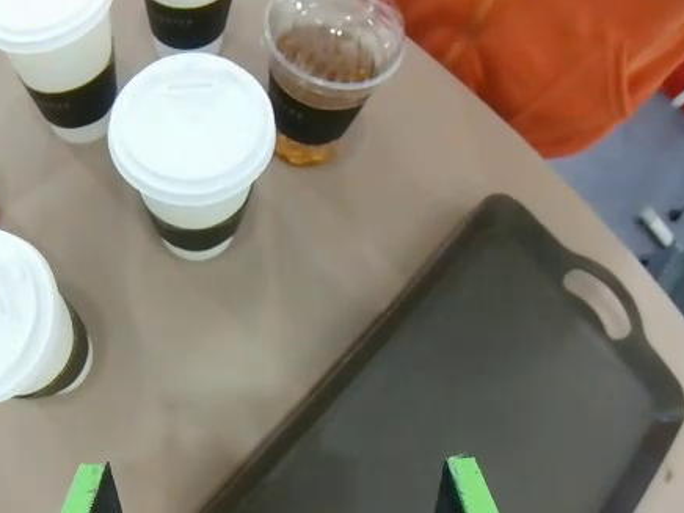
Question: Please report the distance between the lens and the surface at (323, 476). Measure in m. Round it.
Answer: 0.40

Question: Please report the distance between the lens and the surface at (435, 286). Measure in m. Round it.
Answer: 0.46

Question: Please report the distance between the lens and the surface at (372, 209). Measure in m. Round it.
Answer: 0.48

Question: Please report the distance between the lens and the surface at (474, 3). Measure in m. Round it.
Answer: 0.51

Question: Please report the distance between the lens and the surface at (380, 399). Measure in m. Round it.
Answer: 0.43

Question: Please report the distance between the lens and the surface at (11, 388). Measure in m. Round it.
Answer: 0.23

